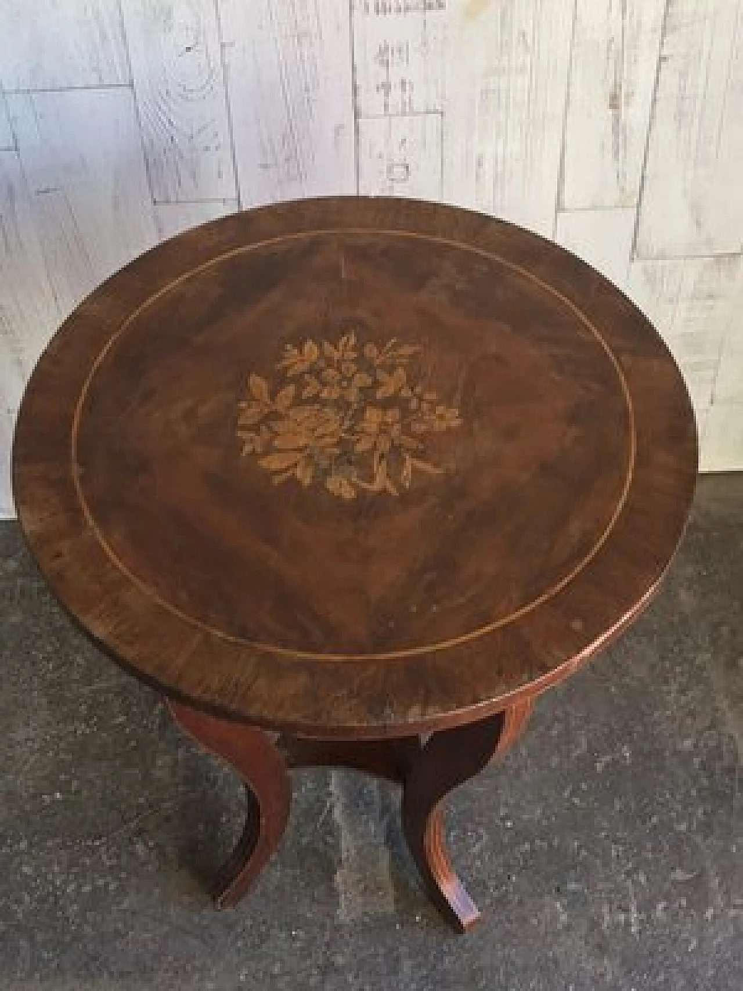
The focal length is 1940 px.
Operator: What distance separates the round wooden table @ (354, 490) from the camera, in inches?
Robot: About 55.6in
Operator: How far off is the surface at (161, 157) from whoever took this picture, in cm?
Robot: About 170.2cm
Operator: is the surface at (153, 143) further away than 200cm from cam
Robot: No
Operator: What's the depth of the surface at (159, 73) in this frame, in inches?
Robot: About 64.6in
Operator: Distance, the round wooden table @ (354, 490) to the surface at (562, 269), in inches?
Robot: About 10.8in
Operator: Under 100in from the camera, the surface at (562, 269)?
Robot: Yes
